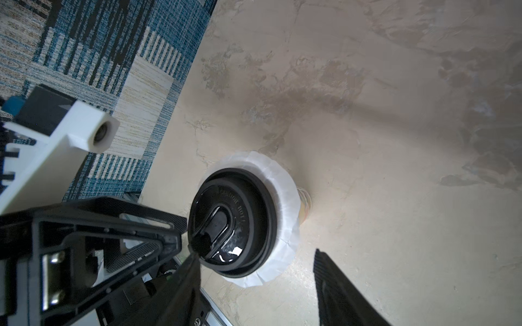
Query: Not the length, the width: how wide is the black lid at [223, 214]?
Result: About 79 millimeters.
